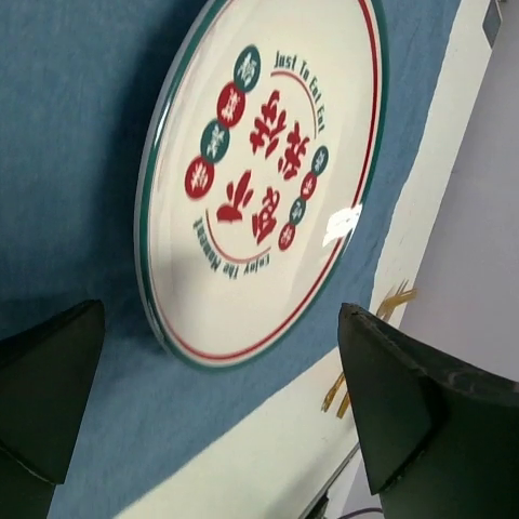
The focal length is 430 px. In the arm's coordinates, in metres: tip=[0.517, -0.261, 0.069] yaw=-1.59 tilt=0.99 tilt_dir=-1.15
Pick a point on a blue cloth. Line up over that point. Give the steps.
Blue cloth: at (27, 96)
Where the gripper would land: (160, 285)
Error right in the image: about -0.030 m
Error up in the image: about 0.071 m
Image right, in the arm's axes = (cos(yaw), sin(yaw)) = (cos(-1.59), sin(-1.59)) = (-0.019, -1.000)
Image up, in the arm's axes = (-sin(yaw), cos(yaw)) = (1.000, -0.019)
Move = error right * image right + error up * image up = -0.030 * (-0.019, -1.000) + 0.071 * (1.000, -0.019) = (0.072, 0.029) m
Goal = tip + move = (0.517, -0.261) + (0.072, 0.029) = (0.589, -0.232) m
Length of the move = sqrt(0.072^2 + 0.029^2) = 0.078 m
Lined up already (within 0.02 m)? 0.078 >= 0.02, so no
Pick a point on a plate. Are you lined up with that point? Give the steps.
Plate: at (265, 132)
Where the gripper would land: (160, 285)
Error right in the image: about 0.082 m
Error up in the image: about 0.042 m
Image right, in the arm's axes = (cos(yaw), sin(yaw)) = (cos(-1.59), sin(-1.59)) = (-0.019, -1.000)
Image up, in the arm's axes = (-sin(yaw), cos(yaw)) = (1.000, -0.019)
Move = error right * image right + error up * image up = 0.082 * (-0.019, -1.000) + 0.042 * (1.000, -0.019) = (0.040, -0.083) m
Goal = tip + move = (0.517, -0.261) + (0.040, -0.083) = (0.557, -0.344) m
Length of the move = sqrt(0.040^2 + (-0.083)^2) = 0.092 m
Lined up (within 0.02 m)? 0.092 >= 0.02, so no
